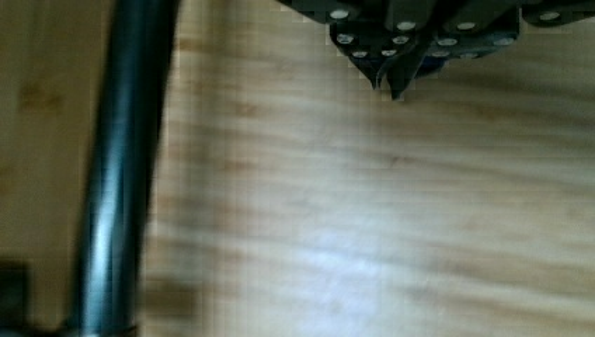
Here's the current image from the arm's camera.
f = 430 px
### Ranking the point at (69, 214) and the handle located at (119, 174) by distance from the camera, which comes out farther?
the point at (69, 214)

